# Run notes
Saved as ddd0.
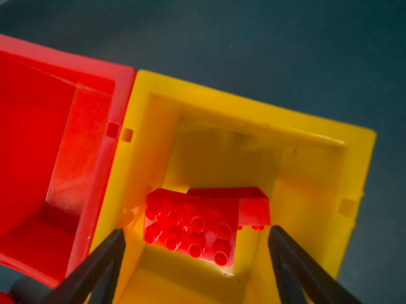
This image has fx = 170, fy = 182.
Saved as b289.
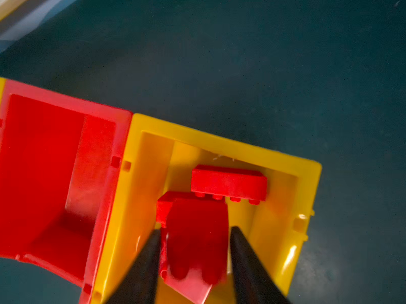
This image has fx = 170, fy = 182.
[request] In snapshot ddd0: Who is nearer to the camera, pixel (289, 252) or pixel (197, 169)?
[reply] Pixel (289, 252) is in front.
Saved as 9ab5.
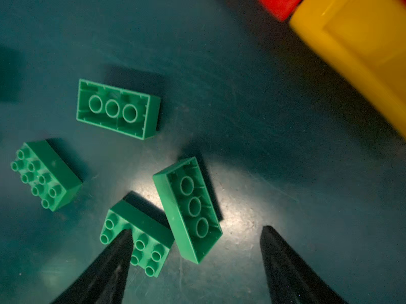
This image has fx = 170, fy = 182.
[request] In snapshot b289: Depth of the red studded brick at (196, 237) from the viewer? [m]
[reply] Around 0.090 m.
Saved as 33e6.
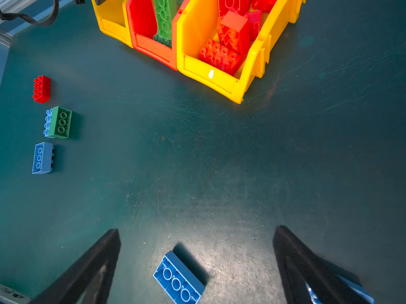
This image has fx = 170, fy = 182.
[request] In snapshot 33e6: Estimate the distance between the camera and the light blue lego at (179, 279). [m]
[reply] The camera is 0.230 m from the light blue lego at (179, 279).
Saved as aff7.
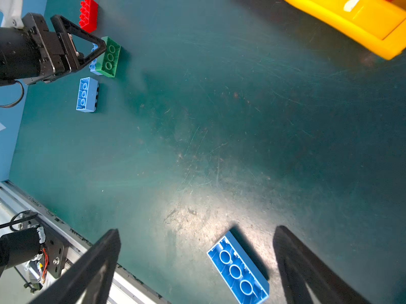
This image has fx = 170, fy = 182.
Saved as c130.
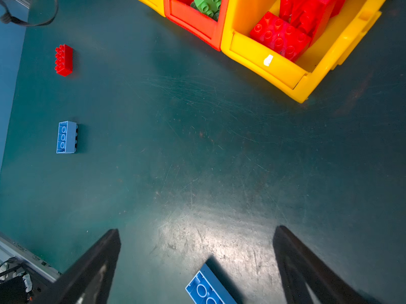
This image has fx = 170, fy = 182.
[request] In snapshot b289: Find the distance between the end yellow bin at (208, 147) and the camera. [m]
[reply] 0.108 m, roughly.
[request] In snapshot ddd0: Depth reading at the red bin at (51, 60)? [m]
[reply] Maybe 0.092 m.
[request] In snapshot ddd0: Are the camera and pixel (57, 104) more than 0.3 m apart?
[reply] Nope
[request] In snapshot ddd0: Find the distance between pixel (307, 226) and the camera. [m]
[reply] 0.099 m or so.
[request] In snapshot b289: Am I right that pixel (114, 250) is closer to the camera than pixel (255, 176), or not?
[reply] Yep
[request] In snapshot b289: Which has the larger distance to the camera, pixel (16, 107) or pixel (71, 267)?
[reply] Pixel (71, 267) is farther.
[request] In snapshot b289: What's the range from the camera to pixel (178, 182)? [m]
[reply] Depth: 0.187 m.
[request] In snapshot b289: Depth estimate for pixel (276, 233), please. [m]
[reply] 0.116 m.
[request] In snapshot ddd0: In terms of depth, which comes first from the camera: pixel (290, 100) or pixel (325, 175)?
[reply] Pixel (325, 175) is closer.
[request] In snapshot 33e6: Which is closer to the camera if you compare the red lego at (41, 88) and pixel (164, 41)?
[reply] Pixel (164, 41) is nearer.
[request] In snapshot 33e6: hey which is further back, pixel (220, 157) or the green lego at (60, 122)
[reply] It's the green lego at (60, 122).
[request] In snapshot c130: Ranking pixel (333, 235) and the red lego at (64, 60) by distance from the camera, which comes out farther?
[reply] The red lego at (64, 60) is more distant.
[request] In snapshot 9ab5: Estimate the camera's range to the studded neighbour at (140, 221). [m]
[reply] The depth is 0.154 m.
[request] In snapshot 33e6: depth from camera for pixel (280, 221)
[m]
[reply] It's roughly 0.227 m from the lens.
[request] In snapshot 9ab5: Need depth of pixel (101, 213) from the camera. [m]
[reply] Roughly 0.176 m.
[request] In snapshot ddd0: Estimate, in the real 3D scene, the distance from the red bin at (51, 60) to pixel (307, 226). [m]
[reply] Approximately 0.171 m.
